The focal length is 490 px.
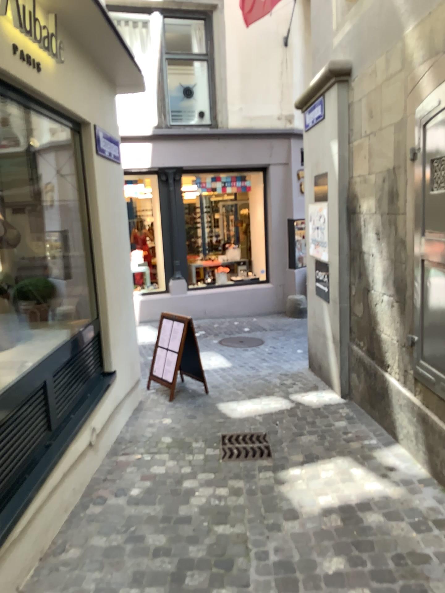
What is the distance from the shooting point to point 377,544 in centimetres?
235

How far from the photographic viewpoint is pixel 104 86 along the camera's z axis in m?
3.83

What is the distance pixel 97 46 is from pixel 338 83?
211 centimetres

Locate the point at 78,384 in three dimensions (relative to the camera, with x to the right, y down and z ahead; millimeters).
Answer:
(-951, 591, 3209)

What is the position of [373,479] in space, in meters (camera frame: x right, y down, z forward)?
(0.92, 1.14, 3.00)

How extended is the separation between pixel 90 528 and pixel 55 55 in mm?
2630

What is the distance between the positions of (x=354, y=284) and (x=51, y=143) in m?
2.70

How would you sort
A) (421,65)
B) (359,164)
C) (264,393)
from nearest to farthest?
(421,65) < (359,164) < (264,393)

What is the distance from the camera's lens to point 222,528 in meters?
2.59

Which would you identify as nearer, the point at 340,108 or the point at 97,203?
the point at 97,203

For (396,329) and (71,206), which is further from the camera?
(71,206)

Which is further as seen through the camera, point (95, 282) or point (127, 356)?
point (127, 356)

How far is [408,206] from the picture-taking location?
119 inches

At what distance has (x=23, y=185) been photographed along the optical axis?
3.66 metres

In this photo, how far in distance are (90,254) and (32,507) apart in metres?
1.88

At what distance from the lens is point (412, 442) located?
321 centimetres

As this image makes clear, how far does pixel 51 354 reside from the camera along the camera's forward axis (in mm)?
2717

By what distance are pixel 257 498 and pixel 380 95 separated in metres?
2.80

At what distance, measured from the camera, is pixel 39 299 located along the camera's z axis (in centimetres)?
372

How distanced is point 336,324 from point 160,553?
2.88m

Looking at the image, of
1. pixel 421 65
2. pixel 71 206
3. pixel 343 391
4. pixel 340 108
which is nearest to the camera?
pixel 421 65

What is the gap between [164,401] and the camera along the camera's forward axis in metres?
4.86

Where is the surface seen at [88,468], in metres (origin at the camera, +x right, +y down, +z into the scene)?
(-0.87, 1.11, 3.13)
